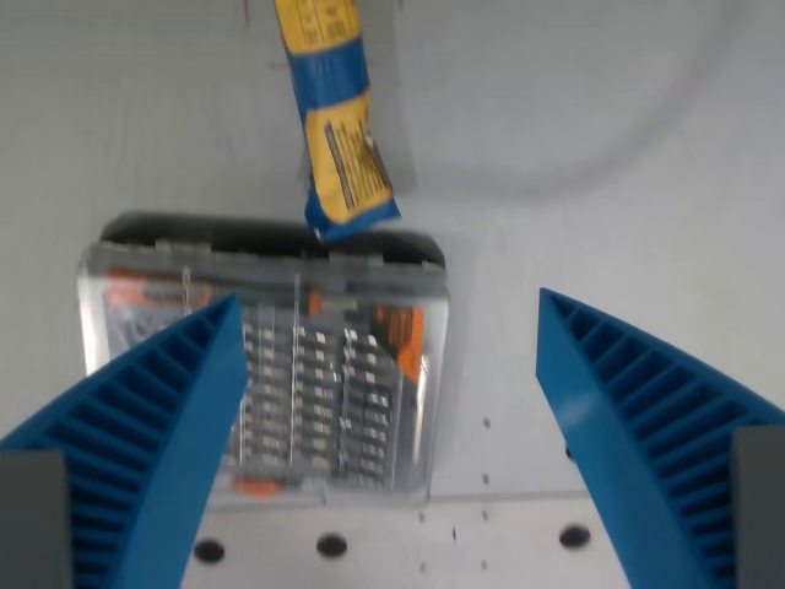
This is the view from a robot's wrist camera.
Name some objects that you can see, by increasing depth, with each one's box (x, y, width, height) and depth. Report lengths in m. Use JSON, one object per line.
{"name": "blue and yellow packet", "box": [276, 0, 124, 241], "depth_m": 0.317}
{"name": "clear plastic toolbox", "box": [78, 215, 371, 287], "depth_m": 0.356}

